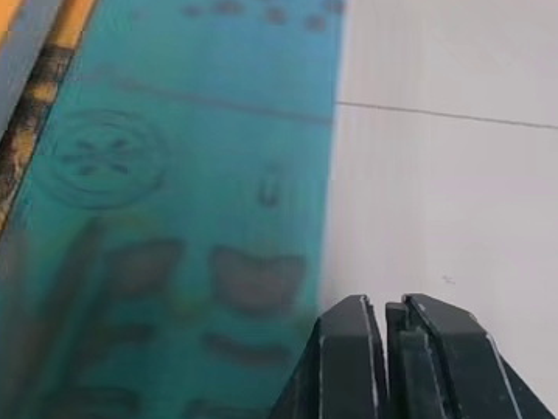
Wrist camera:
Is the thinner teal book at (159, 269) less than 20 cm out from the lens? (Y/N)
Y
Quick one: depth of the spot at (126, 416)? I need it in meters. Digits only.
0.096
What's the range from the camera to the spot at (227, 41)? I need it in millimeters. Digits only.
150
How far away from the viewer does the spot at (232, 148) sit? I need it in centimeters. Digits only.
13.2
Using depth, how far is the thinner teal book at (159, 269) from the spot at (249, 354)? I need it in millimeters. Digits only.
23
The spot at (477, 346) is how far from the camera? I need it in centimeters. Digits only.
7.1
